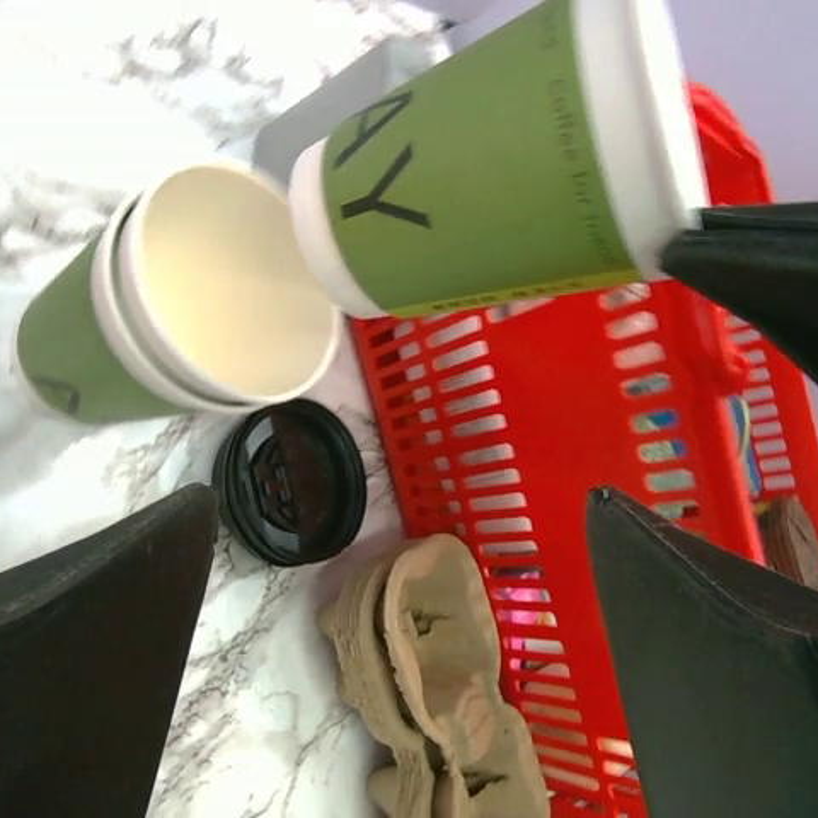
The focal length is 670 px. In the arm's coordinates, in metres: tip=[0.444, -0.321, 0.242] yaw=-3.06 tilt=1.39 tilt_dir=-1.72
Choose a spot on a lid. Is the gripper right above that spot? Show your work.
Lid: pixel (288, 481)
Spot straight below the gripper: (12, 592)
Gap right in the picture ≈ 0.119 m
Gap up in the picture ≈ 0.074 m
Picture right, in the arm's axes = (cos(yaw), sin(yaw)) = (cos(-3.06), sin(-3.06)) = (-0.997, -0.082)
Picture up, in the arm's axes = (-sin(yaw), cos(yaw)) = (0.082, -0.997)
Move = gap right × picture right + gap up × picture up = 0.119 × (-0.997, -0.082) + 0.074 × (0.082, -0.997) = (-0.113, -0.084) m
New position = tip + move = (0.444, -0.321) + (-0.113, -0.084) = (0.331, -0.405) m
Length of the move = √((-0.113)² + (-0.084)²) = 0.141 m
Lined up (within 0.02 m)? 0.141 ≥ 0.02, so no
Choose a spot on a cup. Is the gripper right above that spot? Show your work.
Cup: pixel (530, 169)
Spot straight below the gripper: (12, 592)
Gap right in the picture ≈ 0.004 m
Gap up in the picture ≈ 0.077 m
Picture right, in the arm's axes = (cos(yaw), sin(yaw)) = (cos(-3.06), sin(-3.06)) = (-0.997, -0.082)
Picture up, in the arm's axes = (-sin(yaw), cos(yaw)) = (0.082, -0.997)
Move = gap right × picture right + gap up × picture up = 0.004 × (-0.997, -0.082) + 0.077 × (0.082, -0.997) = (0.002, -0.077) m
New position = tip + move = (0.444, -0.321) + (0.002, -0.077) = (0.446, -0.398) m
Length of the move = √(0.002² + (-0.077)²) = 0.077 m
Lined up (within 0.02 m)? 0.077 ≥ 0.02, so no
